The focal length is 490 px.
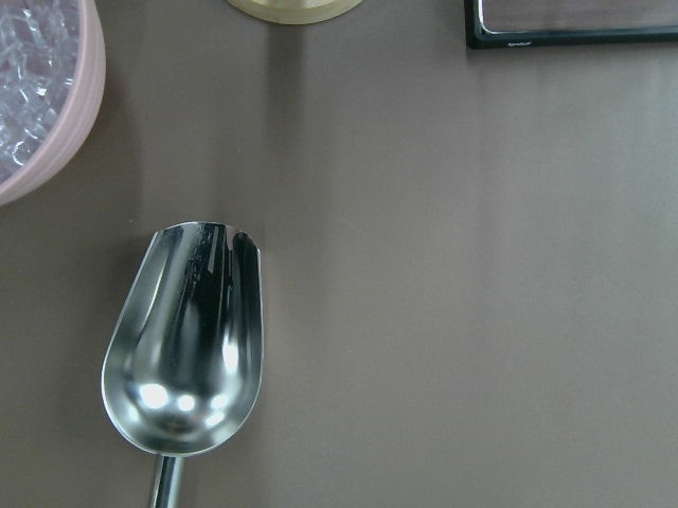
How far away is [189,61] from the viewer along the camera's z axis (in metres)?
0.340

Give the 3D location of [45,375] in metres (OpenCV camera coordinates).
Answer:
(-0.206, 0.086, 0.342)

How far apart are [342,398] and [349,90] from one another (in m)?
0.219

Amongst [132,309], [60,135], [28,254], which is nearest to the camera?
[60,135]

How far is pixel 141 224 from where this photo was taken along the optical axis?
1.121 feet

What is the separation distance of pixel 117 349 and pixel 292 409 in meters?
0.125

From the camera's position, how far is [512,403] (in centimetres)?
35.6

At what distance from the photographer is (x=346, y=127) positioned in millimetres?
346

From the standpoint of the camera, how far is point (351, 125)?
0.346 meters

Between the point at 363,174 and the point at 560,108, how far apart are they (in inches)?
5.89

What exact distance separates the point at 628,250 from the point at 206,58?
0.332 metres

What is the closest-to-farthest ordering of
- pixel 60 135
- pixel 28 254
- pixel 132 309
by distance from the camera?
pixel 60 135, pixel 132 309, pixel 28 254

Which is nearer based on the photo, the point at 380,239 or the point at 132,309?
the point at 132,309

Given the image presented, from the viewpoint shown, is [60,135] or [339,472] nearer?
[60,135]

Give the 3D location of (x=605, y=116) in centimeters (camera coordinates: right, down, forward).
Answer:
(19.1, -9.8, 35.3)

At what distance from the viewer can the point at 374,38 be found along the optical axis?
0.345 metres

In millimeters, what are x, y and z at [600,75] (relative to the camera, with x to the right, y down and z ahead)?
(187, -127, 352)

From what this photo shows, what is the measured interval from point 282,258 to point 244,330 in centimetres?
5.7

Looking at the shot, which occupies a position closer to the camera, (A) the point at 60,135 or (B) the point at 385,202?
(A) the point at 60,135

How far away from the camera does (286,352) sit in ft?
1.143

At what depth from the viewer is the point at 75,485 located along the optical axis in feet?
1.130

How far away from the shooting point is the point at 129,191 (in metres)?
0.341

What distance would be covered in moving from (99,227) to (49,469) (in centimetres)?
17.5
